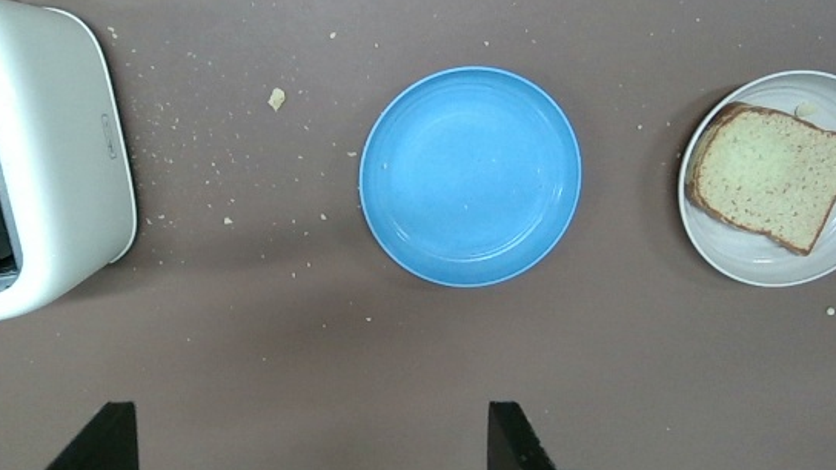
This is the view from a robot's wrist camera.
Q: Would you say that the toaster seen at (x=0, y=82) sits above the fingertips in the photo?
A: Yes.
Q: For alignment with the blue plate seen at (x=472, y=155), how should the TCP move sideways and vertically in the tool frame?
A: Right by 120 mm, then up by 59 mm.
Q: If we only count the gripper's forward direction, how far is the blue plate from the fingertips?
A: 388 mm.
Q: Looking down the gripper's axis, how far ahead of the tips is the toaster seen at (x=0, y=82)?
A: 223 mm.
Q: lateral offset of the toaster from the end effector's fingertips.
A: Left by 214 mm.
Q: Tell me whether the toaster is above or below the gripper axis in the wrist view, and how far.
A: Up by 112 mm.
